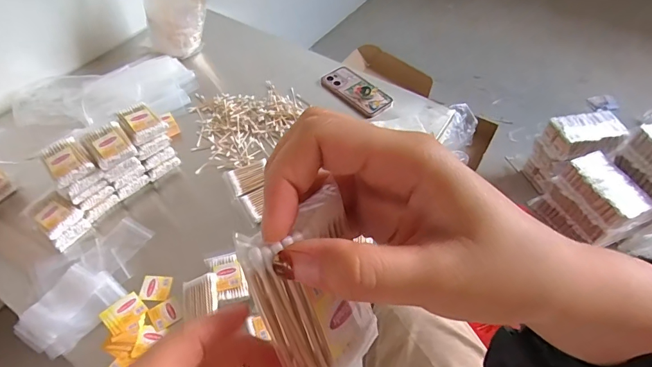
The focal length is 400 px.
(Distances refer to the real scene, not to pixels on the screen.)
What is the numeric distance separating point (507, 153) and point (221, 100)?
3.292ft

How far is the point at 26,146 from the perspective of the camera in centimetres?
78.8

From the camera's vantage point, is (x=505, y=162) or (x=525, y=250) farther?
(x=505, y=162)

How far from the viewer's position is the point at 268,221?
152mm

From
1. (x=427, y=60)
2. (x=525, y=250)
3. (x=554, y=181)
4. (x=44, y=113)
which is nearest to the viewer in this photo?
(x=525, y=250)

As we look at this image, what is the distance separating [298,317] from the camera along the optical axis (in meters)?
0.164

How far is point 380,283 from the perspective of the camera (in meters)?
0.138

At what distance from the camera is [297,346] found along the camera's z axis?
0.543 ft

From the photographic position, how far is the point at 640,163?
1.071 metres

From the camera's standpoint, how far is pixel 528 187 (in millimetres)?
1288

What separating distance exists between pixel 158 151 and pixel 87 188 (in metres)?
0.129

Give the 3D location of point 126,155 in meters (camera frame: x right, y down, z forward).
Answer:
(-0.312, -0.044, 0.633)

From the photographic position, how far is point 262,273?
154mm

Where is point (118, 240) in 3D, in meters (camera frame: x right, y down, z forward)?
(-0.336, 0.093, 0.654)

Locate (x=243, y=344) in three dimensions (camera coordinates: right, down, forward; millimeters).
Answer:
(-34, 67, 166)

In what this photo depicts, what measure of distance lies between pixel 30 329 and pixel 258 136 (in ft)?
1.549

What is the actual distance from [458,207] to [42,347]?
645 millimetres

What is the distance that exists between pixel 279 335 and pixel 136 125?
59.8cm

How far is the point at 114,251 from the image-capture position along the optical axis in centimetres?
64.4

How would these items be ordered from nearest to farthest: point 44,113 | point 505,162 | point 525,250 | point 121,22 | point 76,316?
point 525,250, point 76,316, point 44,113, point 121,22, point 505,162

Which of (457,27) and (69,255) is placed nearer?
(69,255)

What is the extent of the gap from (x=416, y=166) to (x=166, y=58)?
2.897ft

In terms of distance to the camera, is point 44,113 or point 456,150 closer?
point 44,113
